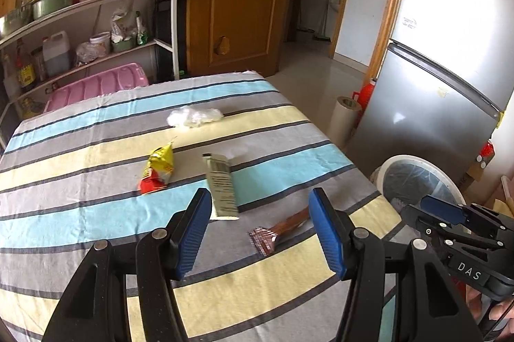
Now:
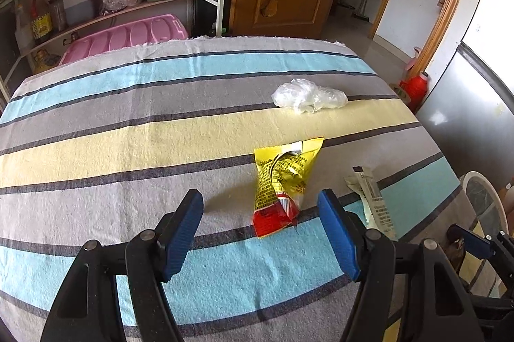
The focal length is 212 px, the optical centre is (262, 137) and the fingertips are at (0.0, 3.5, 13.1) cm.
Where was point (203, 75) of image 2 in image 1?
[135, 113]
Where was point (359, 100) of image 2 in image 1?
[241, 113]
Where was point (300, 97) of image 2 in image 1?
[183, 118]
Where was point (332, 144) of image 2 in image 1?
[203, 144]
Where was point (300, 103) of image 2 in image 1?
[184, 122]
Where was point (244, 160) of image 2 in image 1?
[145, 158]
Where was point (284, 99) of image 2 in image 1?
[173, 121]
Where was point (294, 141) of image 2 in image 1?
[178, 145]
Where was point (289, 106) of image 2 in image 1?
[177, 125]
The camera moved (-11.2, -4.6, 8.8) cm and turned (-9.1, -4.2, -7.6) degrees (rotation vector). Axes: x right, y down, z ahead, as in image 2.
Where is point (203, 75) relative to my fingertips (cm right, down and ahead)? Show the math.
In image 1: (135, 113)
Lens distortion: too large to triangulate
Depth by eye ≈ 20.7 cm
Right of the camera ≈ -6.1 cm
Down from the camera ≈ -6.4 cm
Offset = (right, down, depth) - fingertips = (-6.1, -6.4, 20.7) - (0.0, 3.5, 13.1) = (-6.1, -9.9, 7.6) cm
Between the fingers? no
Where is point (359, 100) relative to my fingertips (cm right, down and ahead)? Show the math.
In image 1: (241, 113)
Lens distortion: too large to triangulate
Depth by eye ≈ 22.4 cm
Right of the camera ≈ 11.2 cm
Down from the camera ≈ -4.3 cm
Offset = (right, down, depth) - fingertips = (11.2, -4.3, 22.4) - (0.0, 3.5, 13.1) = (11.2, -7.8, 9.3) cm
Between the fingers? no
